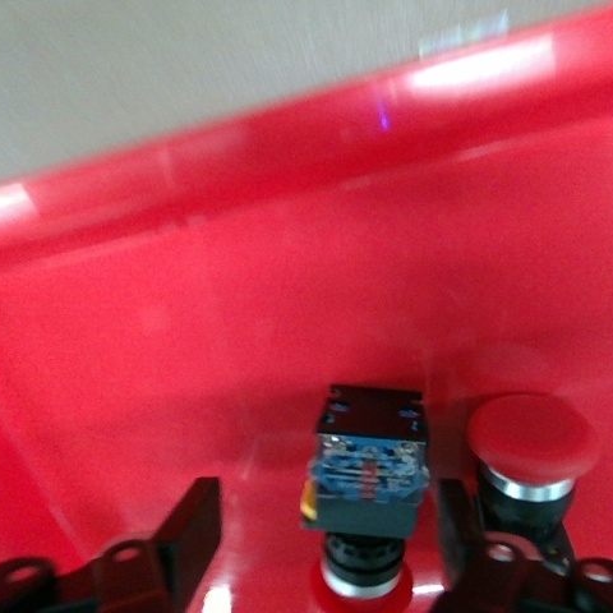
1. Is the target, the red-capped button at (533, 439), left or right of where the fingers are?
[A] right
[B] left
[A]
